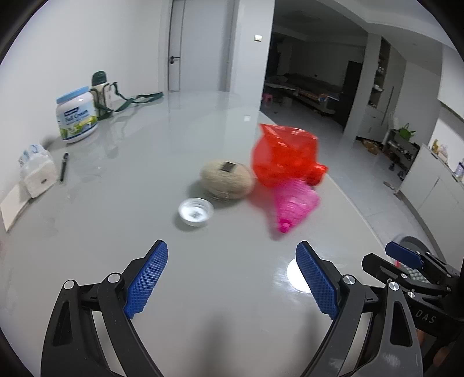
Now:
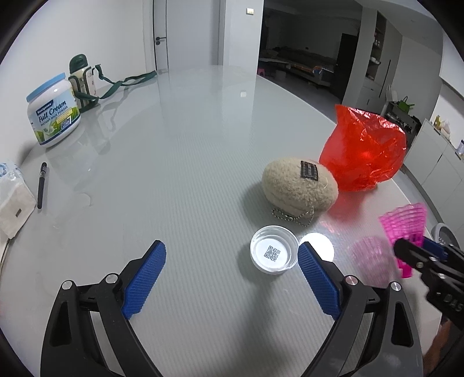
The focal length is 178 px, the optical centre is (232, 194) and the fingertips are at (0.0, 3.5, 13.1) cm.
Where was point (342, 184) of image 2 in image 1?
[265, 181]
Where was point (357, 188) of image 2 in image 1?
[275, 183]
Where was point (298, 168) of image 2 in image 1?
[220, 165]
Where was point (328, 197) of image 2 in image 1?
[236, 183]
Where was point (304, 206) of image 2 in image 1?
[220, 187]
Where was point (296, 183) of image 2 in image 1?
[215, 173]
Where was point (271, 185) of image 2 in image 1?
[202, 174]
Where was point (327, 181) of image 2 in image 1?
[239, 174]
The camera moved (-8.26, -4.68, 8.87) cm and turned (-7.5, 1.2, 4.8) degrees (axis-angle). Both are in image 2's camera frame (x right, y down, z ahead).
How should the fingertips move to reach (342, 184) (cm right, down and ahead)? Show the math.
Match in image 1: (265, 181)
Lens distortion: too large to triangulate
Estimated depth: about 17.0 cm
Right of the camera: about 12.2 cm
Down from the camera: about -1.1 cm
Offset = (right, down, depth) - fingertips = (12.2, -1.1, 17.0) - (0.0, 3.5, 13.1) = (12.2, -4.6, 3.9) cm
Would closing now pinch that exact spot? no
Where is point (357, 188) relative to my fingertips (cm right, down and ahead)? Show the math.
Match in image 1: (275, 183)
Lens distortion: too large to triangulate
Estimated depth: about 16.2 cm
Right of the camera: about 13.8 cm
Down from the camera: about -0.7 cm
Offset = (right, down, depth) - fingertips = (13.8, -0.7, 16.2) - (0.0, 3.5, 13.1) = (13.8, -4.2, 3.1) cm
Would closing now pinch that exact spot? no
